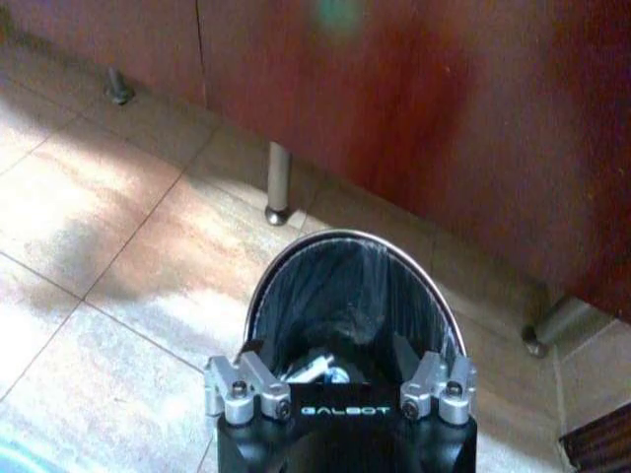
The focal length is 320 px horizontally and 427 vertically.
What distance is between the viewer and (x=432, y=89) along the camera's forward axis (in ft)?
1.492

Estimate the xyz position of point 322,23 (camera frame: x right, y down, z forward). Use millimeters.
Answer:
(5, -240, 462)

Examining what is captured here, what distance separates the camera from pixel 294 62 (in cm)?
50.9

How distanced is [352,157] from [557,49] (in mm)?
295

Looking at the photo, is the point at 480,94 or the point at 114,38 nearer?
the point at 480,94

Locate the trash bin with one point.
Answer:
[351, 296]

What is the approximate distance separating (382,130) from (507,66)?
0.180 m

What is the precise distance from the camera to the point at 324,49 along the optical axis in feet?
1.578

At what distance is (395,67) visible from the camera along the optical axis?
458mm

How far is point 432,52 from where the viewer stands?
0.430 meters

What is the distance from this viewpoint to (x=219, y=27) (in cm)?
52.2

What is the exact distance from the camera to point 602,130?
40.6 cm

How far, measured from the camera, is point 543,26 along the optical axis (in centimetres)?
37.3

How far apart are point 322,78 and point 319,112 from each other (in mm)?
46

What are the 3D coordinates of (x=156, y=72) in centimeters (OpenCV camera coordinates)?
(-31.5, -25.0, 61.8)

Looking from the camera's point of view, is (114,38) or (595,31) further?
(114,38)

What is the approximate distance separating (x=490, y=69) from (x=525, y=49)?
3.9cm

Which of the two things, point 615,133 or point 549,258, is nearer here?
point 615,133
